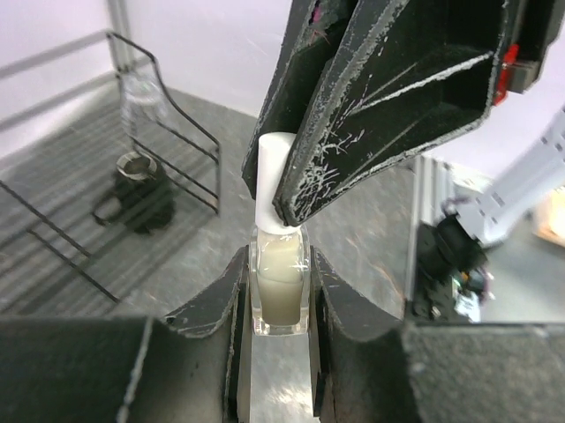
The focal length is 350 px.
Prompt: How do the bottle at (x=275, y=175) and point (x=140, y=23) compare, which is closer to the camera?
Response: the bottle at (x=275, y=175)

Prompt: Depth reading at point (x=209, y=333)?
Response: 0.062 metres

Prompt: Can you tell how far point (x=246, y=381) is from the camera?
Response: 0.111 metres

Prompt: What depth does the camera see point (x=12, y=179) at?
Response: 0.572 metres

